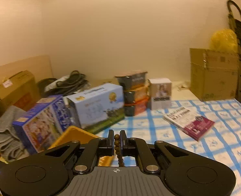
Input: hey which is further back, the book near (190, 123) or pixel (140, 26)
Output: pixel (140, 26)
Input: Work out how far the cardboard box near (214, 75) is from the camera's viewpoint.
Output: 27.3 in
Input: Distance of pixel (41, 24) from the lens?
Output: 43.8 in
